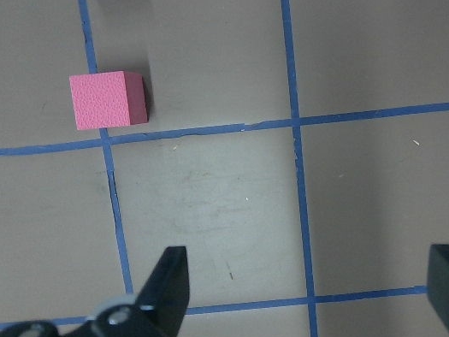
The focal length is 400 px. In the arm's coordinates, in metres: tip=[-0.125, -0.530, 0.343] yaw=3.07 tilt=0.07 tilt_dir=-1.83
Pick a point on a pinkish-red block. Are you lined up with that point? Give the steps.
Pinkish-red block: at (107, 98)
Spot straight below the gripper: (291, 149)
Error right in the image ≈ -0.200 m
Error up in the image ≈ 0.065 m
Image right, in the arm's axes = (cos(yaw), sin(yaw)) = (cos(3.07), sin(3.07)) = (-0.997, 0.072)
Image up, in the arm's axes = (-sin(yaw), cos(yaw)) = (-0.072, -0.997)
Move = error right × image right + error up × image up = -0.200 × (-0.997, 0.072) + 0.065 × (-0.072, -0.997) = (0.195, -0.079) m
Goal = tip + move = (-0.125, -0.530) + (0.195, -0.079) = (0.070, -0.609) m
Distance to move = √(0.195² + (-0.079)²) = 0.210 m
Lined up (within 0.02 m)? 0.210 ≥ 0.02, so no
